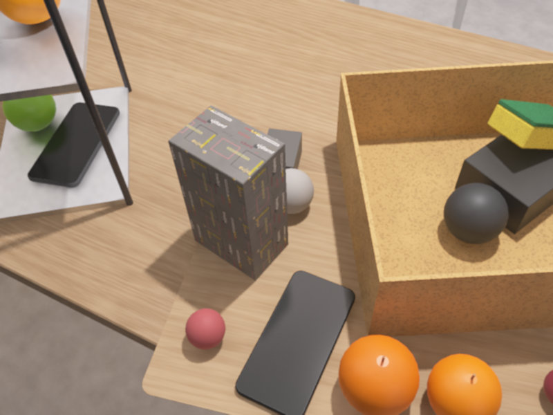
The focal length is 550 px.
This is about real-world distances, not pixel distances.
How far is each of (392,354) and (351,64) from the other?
526 mm

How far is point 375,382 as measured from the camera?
49.5 centimetres

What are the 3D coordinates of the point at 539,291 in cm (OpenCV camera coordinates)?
(25.4, 8.1, 52.7)

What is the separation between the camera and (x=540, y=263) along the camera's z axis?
2.094ft

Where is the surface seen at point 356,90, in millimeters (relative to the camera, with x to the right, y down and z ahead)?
(102, -150, 700)

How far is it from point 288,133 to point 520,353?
1.265 ft

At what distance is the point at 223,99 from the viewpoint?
33.21 inches

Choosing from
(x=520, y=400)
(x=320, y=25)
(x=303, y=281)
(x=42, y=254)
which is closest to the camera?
(x=520, y=400)

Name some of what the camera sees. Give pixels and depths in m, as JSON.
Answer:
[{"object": "phone", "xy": [296, 344], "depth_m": 0.582}, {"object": "sponge", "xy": [524, 123], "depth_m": 0.623}, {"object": "box", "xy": [513, 178], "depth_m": 0.648}, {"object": "ball", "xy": [475, 213], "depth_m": 0.608}]

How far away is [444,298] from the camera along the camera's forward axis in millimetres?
529

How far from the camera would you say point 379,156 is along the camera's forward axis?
2.468ft

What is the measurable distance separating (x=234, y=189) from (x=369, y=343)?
195 millimetres

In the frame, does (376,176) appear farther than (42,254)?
Yes

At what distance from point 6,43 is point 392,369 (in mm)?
539

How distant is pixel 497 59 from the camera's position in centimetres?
87.8

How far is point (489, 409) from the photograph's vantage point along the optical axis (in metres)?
0.492

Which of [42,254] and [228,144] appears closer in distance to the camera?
[228,144]

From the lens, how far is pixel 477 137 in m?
0.767
